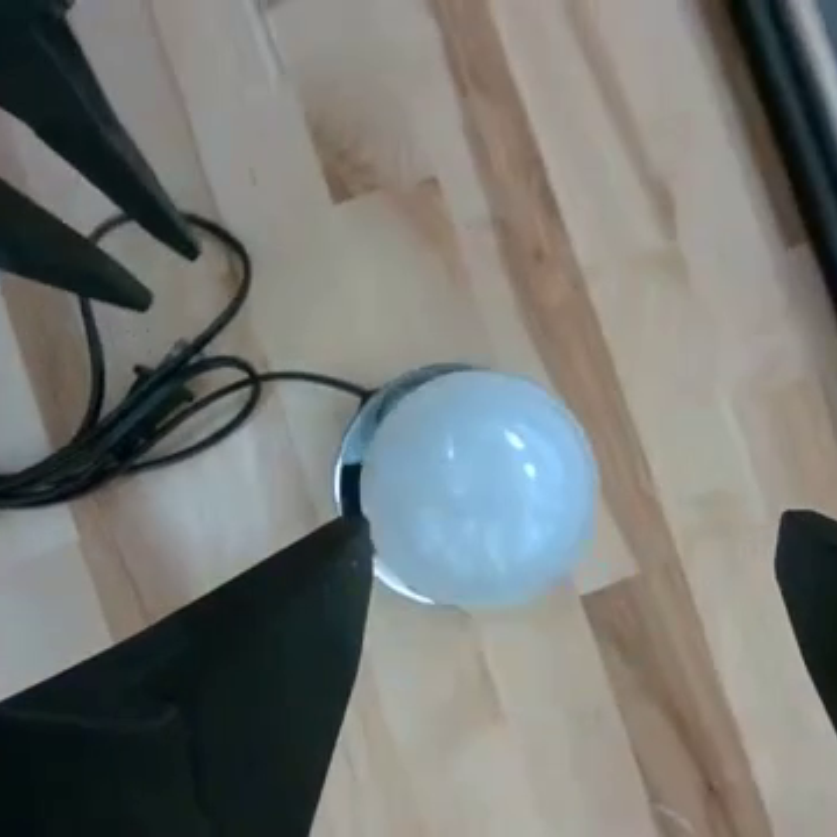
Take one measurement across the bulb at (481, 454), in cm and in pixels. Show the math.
True span: about 5.6 cm
Endpoints: (463, 605), (492, 372)
Span in pixels = sqrt((492 - 463)^2 + (605 - 372)^2) = 235 px
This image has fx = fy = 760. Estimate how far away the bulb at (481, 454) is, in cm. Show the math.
Distance from the camera = focal length * true span / span in pixels = 760 * 5.6 / 235 = 18.1 cm
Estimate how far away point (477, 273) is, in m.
0.325
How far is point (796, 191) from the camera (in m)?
0.339
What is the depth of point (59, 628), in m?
0.299
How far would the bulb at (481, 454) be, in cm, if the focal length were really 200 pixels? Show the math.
Distance from the camera = focal length * true span / span in pixels = 200 * 5.6 / 235 = 4.8 cm
